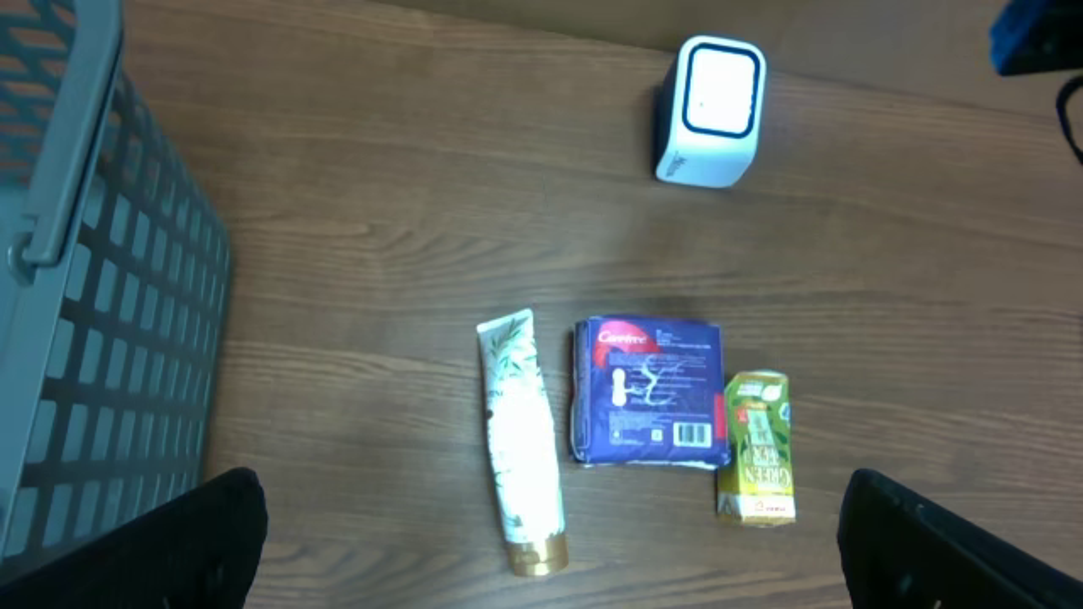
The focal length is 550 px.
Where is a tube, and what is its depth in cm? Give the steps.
Position in the image: (516, 403)
Edges: (507, 317), (537, 574)
Size in pixels = sqrt((537 - 507)^2 + (574 - 317)^2) = 259 px
Physical size ≈ 20.8 cm
Depth = focal length * physical size / size in pixels = 550 * 20.8 / 259 = 44.2 cm
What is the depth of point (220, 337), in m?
0.463
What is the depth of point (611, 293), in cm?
54.0
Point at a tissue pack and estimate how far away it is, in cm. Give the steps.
Position in the image: (648, 403)
Edges: (575, 388), (722, 394)
Size in pixels = sqrt((722 - 575)^2 + (394 - 388)^2) = 147 px
Physical size ≈ 12.6 cm
Depth = focal length * physical size / size in pixels = 550 * 12.6 / 147 = 47.1 cm
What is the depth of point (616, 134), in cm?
58.4
